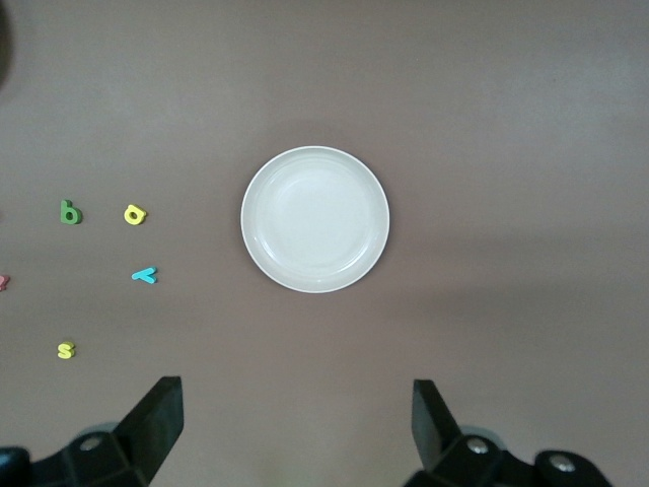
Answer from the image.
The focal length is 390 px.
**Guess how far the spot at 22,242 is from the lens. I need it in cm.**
56.1

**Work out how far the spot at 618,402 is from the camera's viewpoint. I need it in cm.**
59.7

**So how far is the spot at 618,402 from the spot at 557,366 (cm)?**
11.5

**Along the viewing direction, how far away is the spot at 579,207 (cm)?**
53.9

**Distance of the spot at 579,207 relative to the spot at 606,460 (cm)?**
41.2

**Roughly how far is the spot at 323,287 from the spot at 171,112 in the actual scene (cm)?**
31.3

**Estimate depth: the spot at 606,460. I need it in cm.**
61.7

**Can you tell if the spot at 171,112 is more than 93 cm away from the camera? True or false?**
False.

